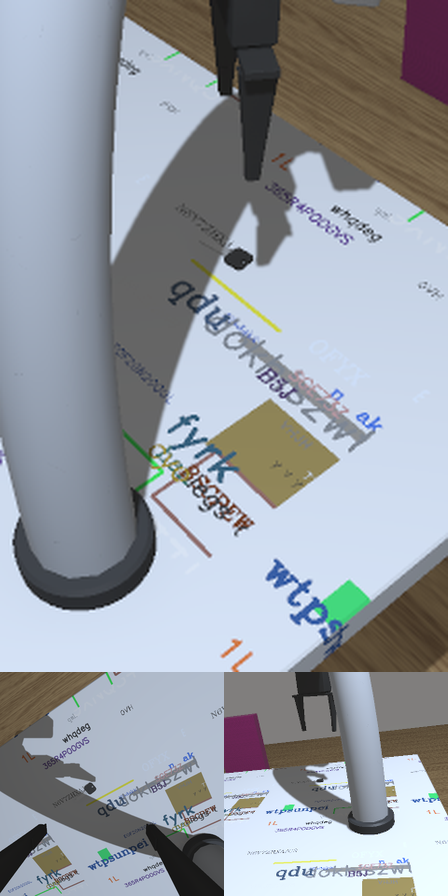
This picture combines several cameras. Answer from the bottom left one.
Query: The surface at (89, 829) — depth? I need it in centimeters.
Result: Looks like 28.0 cm.
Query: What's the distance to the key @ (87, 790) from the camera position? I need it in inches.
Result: The depth is 10.1 in.
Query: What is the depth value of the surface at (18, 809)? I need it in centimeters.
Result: Looks like 26.2 cm.
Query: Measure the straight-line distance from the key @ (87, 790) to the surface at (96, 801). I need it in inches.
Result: About 1.2 in.
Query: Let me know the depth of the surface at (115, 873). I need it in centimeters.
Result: Looks like 31.1 cm.
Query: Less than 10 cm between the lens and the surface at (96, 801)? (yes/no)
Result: No.
